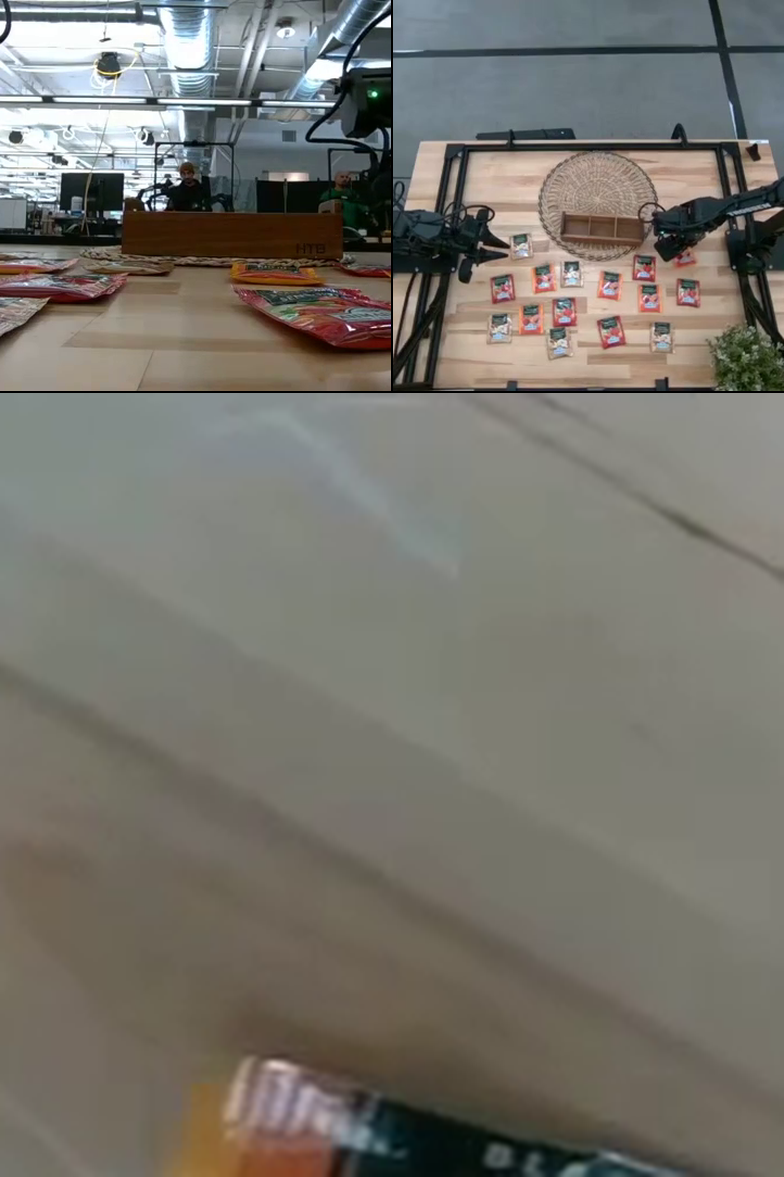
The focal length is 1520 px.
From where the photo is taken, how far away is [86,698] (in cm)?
8.8

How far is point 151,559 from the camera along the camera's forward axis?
0.284 ft

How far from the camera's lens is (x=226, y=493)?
0.086 m

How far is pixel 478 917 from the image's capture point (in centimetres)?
9.0

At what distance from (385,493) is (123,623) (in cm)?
1.6

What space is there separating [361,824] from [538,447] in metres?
0.023

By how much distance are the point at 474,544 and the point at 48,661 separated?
0.024 meters

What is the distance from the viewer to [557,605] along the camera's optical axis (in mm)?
86

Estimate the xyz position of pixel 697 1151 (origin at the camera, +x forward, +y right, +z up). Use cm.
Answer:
(9.3, 1.9, -2.3)

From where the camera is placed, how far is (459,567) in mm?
86

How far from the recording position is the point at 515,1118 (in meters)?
0.093

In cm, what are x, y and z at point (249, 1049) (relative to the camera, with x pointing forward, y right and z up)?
(9.2, -0.8, -1.6)

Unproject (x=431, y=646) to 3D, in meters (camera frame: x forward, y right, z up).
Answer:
(0.087, 0.002, 0.008)

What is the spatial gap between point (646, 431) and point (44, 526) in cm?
3.3

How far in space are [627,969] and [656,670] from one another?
0.018 meters

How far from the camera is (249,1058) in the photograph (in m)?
0.092

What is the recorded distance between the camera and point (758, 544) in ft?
0.280
